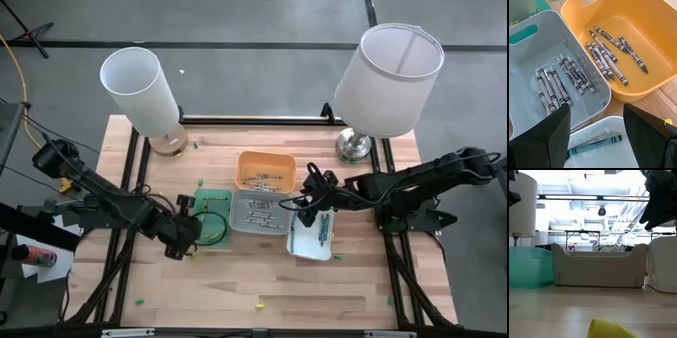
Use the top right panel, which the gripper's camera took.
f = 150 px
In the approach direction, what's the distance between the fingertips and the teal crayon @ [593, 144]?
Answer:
83 mm.
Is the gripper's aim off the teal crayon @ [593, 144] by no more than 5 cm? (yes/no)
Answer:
No.
